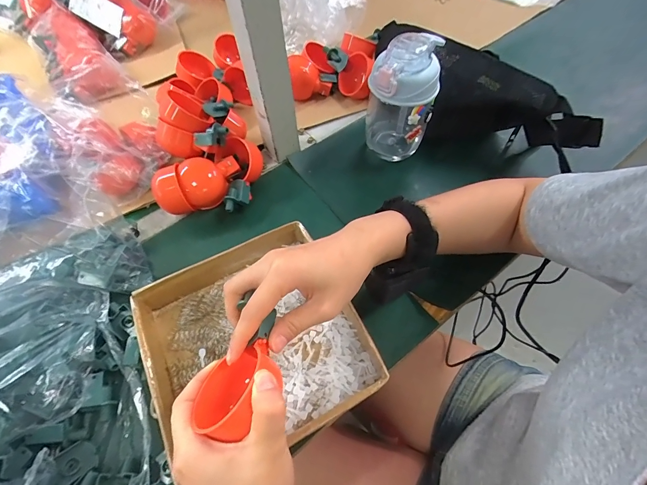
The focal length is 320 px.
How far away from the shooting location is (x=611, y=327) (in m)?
0.239

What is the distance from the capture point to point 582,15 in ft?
2.001

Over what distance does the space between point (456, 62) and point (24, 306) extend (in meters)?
0.592

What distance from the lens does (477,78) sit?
42.7 centimetres

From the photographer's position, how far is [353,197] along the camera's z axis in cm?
43.8

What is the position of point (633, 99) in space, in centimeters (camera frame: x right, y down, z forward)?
(49.2, -22.7, 50.6)

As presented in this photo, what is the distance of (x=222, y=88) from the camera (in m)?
0.484

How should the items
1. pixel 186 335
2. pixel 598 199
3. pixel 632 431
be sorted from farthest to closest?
pixel 186 335 > pixel 598 199 > pixel 632 431

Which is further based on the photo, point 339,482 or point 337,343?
point 339,482

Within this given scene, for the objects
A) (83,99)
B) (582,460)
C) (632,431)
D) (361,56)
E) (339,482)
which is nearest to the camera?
(632,431)

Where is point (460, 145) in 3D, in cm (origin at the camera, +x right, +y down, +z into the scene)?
(21.5, -15.3, 50.1)

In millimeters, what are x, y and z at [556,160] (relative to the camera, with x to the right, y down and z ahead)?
(303, -106, 414)

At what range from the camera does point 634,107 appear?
0.500 metres

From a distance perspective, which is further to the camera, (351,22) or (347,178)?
(351,22)

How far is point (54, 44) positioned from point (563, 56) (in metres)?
0.912

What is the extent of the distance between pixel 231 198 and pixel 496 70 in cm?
38.4

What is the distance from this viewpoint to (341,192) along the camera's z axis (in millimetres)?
444

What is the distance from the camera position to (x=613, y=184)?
0.780 feet

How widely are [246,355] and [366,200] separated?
0.863 feet

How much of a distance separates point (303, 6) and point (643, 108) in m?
0.570

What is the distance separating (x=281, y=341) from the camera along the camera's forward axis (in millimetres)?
245

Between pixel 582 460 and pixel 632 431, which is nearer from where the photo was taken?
pixel 632 431

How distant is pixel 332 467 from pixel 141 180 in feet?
1.562
